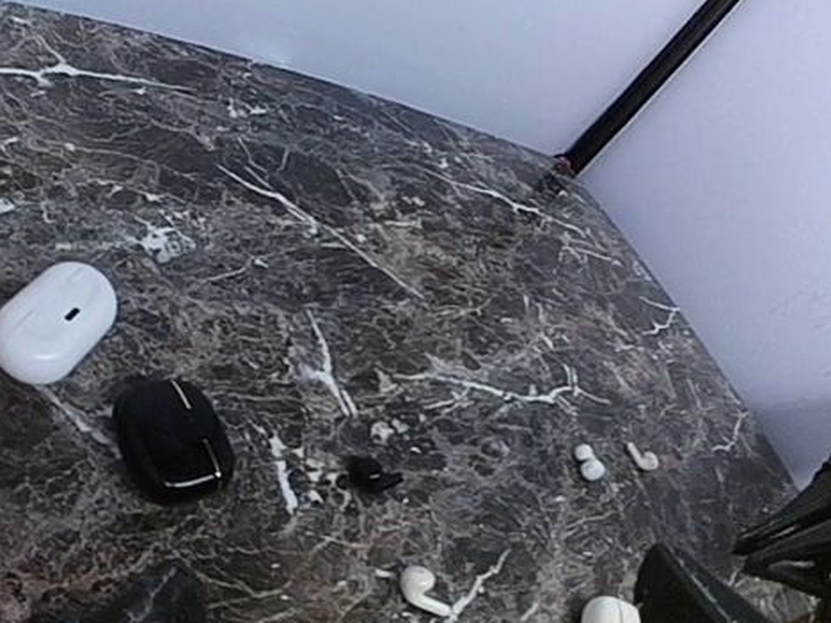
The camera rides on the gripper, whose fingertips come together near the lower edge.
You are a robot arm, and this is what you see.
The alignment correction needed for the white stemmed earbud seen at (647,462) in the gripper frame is 18.8 centimetres right and 23.8 centimetres down.
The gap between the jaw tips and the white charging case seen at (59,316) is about 19.7 centimetres.
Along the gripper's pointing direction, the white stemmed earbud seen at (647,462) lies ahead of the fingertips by 28.8 centimetres.
